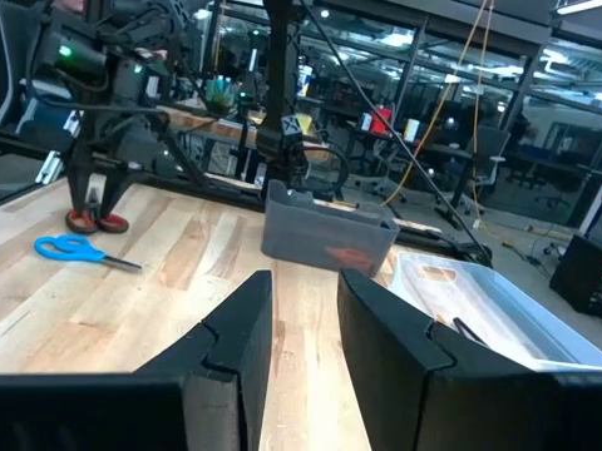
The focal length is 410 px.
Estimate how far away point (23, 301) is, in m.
0.37
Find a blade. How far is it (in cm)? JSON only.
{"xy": [110, 261], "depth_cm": 47.1}
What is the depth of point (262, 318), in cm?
8.1
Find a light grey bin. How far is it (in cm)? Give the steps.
Pixel: (317, 236)
Edge pixels: (266, 217), (389, 248)
Size in the image = √((389 - 266)² + (248 - 217)²) = 127 px
Real size ≈ 17.9 cm
Distance from the camera = focal length · real size / size in the image = 410 · 17.9 / 127 = 57.8 cm
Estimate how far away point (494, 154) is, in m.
3.86
